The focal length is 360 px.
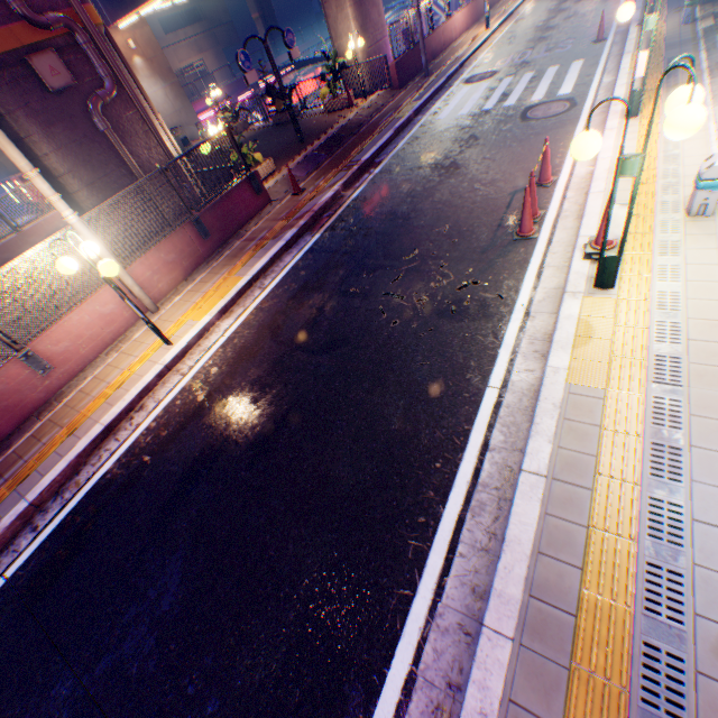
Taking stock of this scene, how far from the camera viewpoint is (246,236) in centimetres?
988

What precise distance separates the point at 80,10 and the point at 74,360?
7.25 m

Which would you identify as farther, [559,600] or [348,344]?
[348,344]

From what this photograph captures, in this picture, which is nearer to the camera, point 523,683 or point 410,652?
point 523,683

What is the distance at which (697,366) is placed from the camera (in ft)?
12.2

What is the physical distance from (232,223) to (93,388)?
5492mm

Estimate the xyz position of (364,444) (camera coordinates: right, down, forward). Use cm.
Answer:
(6, 108, 452)

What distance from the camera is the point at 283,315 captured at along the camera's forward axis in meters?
7.05

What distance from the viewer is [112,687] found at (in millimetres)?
3527

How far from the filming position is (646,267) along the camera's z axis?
479 cm

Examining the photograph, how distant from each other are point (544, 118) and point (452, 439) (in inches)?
396

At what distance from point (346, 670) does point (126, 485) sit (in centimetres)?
406

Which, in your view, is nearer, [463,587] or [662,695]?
[662,695]

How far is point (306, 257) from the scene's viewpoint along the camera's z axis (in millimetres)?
8414

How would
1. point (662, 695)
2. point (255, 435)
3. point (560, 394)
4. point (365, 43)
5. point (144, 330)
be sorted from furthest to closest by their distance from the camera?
point (365, 43)
point (144, 330)
point (255, 435)
point (560, 394)
point (662, 695)

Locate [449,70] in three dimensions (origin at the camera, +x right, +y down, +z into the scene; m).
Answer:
(4.00, -12.80, 15.91)

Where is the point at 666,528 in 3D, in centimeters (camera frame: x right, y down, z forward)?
(248, 137, 290)

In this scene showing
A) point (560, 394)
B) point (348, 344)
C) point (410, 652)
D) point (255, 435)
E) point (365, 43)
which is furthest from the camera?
point (365, 43)

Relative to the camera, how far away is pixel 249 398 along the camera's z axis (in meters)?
5.73

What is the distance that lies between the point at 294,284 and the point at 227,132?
496 centimetres

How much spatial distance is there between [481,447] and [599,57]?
48.2 ft

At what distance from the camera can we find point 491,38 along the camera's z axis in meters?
18.6

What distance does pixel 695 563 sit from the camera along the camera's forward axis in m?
2.71
